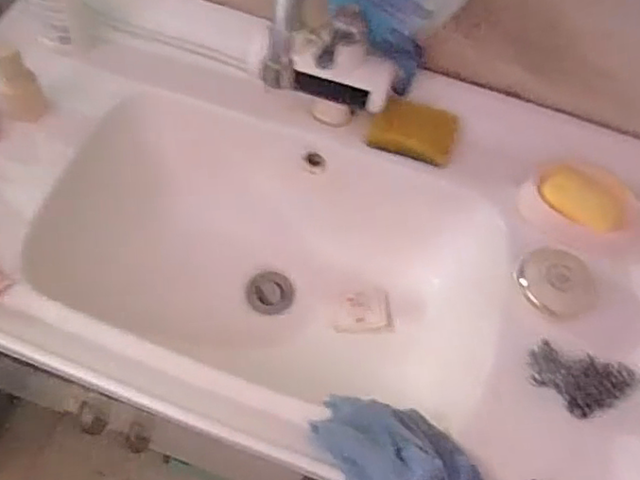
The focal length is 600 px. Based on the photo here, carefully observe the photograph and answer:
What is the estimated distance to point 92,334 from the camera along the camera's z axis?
0.551 metres

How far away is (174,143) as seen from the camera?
2.226 feet

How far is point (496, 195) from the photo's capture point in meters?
0.658

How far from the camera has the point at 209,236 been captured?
2.337ft

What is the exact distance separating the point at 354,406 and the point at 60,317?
284 millimetres

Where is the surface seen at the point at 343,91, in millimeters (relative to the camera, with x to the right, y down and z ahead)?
(27, -169, 680)

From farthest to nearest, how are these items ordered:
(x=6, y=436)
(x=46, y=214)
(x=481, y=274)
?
(x=6, y=436)
(x=481, y=274)
(x=46, y=214)

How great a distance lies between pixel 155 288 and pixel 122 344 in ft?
0.455

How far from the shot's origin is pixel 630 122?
66.6 cm

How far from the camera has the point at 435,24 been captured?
1.997ft

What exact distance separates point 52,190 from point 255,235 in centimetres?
23.4

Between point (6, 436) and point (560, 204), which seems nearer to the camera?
point (560, 204)

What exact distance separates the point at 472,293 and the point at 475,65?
25.1cm

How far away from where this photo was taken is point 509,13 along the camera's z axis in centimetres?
59.6

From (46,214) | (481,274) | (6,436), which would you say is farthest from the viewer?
(6,436)

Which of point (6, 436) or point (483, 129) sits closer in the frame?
point (483, 129)

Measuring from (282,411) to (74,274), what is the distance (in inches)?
10.83

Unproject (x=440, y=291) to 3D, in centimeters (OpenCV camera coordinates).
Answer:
(13.8, 5.9, 69.4)

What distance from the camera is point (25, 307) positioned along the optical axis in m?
0.543

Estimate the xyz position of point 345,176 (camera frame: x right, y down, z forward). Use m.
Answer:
(0.030, -0.076, 0.712)

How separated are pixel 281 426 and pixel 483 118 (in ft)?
1.278

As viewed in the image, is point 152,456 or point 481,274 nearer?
point 481,274

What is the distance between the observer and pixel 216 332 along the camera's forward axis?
2.348ft
